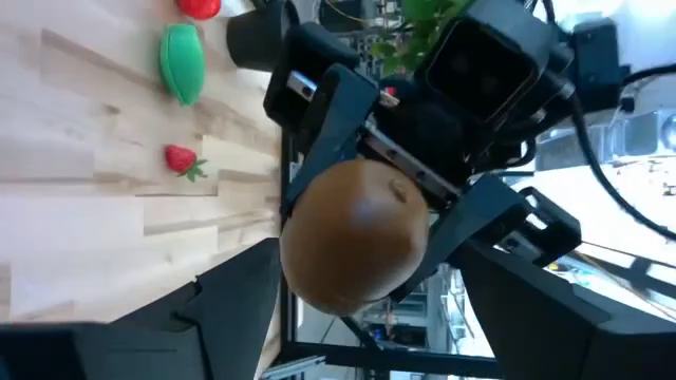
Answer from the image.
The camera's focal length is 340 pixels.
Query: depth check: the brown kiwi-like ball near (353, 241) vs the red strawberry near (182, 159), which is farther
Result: red strawberry
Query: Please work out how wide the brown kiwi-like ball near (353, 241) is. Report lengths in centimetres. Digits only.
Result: 4.7
